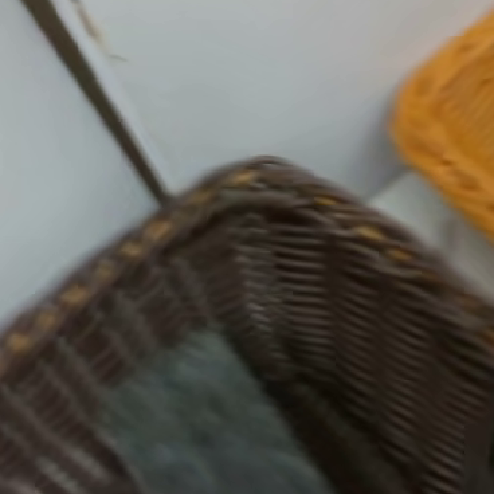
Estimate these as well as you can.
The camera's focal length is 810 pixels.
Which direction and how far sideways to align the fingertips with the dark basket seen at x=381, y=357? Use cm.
right 5.5
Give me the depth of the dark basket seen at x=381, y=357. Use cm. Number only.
27.9
